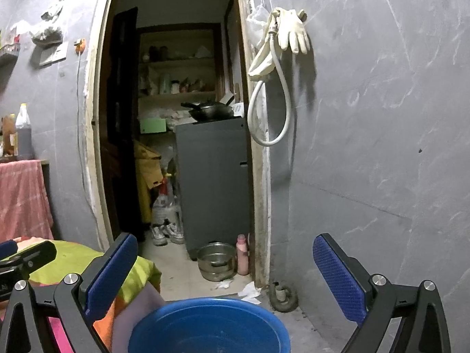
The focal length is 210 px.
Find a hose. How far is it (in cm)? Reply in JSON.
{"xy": [288, 97], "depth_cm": 71.0}
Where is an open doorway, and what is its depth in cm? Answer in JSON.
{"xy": [173, 116], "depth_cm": 199.4}
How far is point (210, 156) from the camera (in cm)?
118.9
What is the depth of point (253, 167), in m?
0.902
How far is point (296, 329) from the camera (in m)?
0.632
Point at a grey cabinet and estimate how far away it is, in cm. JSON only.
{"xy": [214, 184], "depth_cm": 121.1}
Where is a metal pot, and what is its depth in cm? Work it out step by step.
Position in the image: (216, 262)
Edges: (197, 262), (236, 261)
Apparent span = sqrt((236 - 197)**2 + (262 - 261)**2) = 39 px
Actual span ~ 20.7 cm
Depth = focal length * actual span / apparent span = 210 * 20.7 / 39 = 111.5 cm
